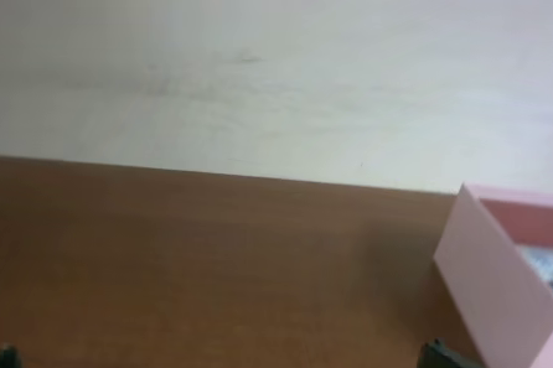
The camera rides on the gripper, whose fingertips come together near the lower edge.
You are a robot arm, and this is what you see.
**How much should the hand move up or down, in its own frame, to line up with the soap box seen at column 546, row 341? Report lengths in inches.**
The gripper should go 4.3 in down.

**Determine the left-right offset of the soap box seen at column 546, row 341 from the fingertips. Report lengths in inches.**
Just about 8.3 in to the right.

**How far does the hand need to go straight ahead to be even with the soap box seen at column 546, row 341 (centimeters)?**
The soap box seen at column 546, row 341: 12.8 cm.

